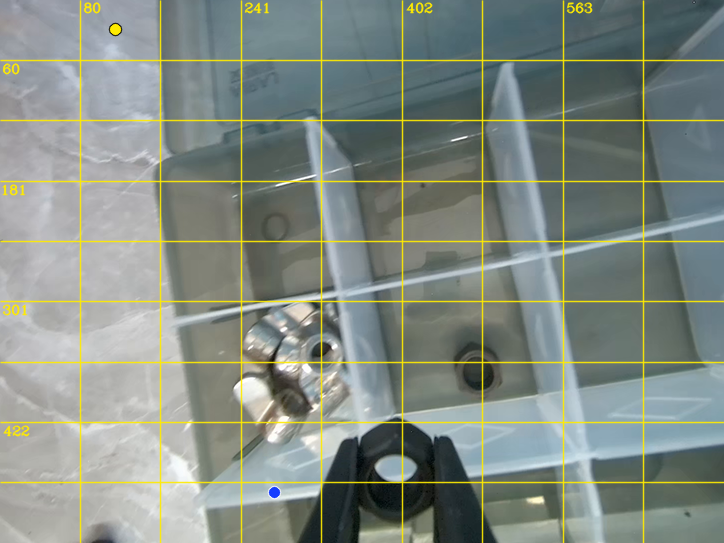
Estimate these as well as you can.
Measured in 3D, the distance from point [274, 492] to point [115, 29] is 26 centimeters.
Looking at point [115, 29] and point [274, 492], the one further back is point [115, 29].
